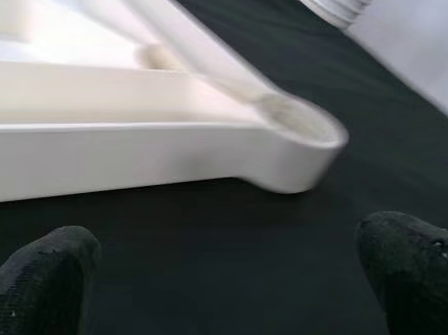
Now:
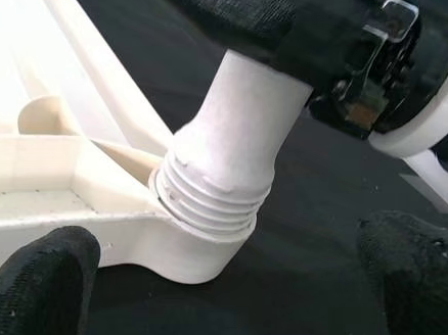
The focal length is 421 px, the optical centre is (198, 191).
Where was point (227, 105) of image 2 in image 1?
moved
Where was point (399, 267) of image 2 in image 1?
on the gripper
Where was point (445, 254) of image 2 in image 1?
on the gripper
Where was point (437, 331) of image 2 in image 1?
on the gripper
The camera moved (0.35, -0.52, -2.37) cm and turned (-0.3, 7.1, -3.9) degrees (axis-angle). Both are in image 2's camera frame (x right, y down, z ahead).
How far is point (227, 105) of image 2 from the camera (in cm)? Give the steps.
Same point in image 1: it moved, so can't triangulate
Estimated depth ≈ 15.3 cm
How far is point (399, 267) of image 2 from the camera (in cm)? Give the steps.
Same point in image 1: it moves with the camera, so can't triangulate
Estimated depth ≈ 8.1 cm
